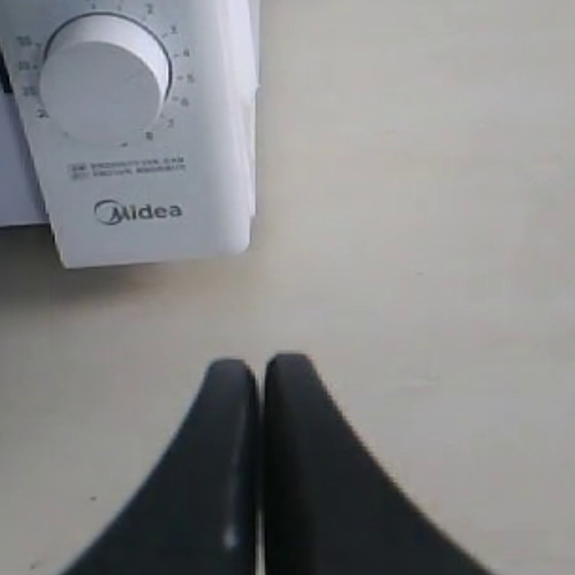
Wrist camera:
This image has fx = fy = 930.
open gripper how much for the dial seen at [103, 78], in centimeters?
4.3 centimeters.
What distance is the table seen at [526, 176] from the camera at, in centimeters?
44.0 centimeters.
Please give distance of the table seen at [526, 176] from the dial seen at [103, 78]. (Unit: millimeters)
219 millimeters.
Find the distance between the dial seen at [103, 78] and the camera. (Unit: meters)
0.319 meters.
